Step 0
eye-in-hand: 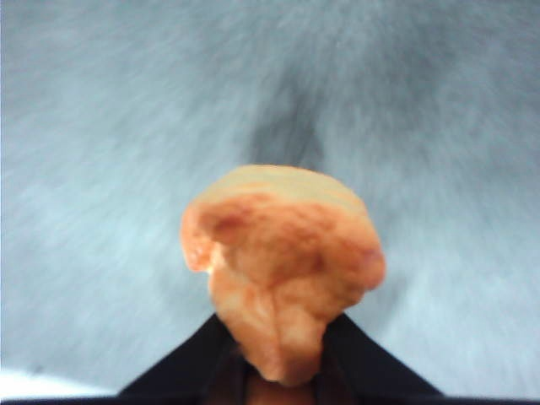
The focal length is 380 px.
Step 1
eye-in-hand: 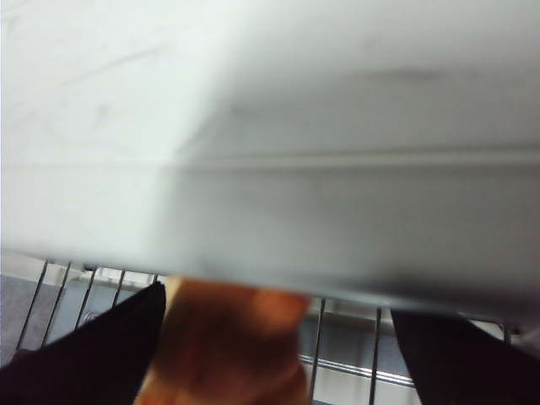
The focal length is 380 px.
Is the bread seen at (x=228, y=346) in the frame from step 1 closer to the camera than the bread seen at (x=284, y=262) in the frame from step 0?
no
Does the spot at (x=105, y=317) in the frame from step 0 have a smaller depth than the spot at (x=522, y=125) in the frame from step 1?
no
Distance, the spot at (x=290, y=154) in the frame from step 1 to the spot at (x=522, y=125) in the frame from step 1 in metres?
0.056
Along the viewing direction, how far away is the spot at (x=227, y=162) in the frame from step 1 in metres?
0.112
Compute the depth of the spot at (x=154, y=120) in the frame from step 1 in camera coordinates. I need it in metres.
0.123
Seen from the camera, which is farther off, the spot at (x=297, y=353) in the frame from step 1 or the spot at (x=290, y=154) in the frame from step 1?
spot at (x=297, y=353) in the frame from step 1
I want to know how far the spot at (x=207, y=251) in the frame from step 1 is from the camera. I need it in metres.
0.110
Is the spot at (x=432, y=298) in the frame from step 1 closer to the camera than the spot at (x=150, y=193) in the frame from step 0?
yes
